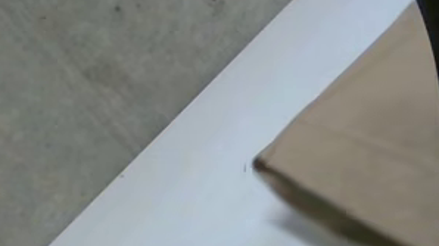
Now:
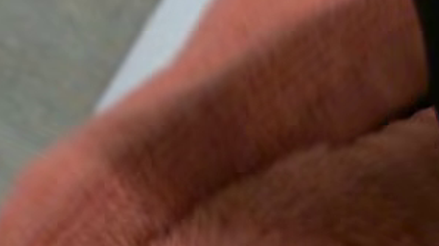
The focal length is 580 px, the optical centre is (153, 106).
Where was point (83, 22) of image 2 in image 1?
out of view
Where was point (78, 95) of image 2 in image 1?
out of view
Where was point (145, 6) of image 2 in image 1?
out of view
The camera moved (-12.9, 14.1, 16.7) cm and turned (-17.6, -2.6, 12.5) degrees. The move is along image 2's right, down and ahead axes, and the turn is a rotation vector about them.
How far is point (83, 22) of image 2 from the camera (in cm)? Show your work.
Same point in image 1: out of view, so can't triangulate
Depth ≈ 52.6 cm
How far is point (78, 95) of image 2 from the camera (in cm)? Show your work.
Same point in image 1: out of view, so can't triangulate
Depth ≈ 53.9 cm
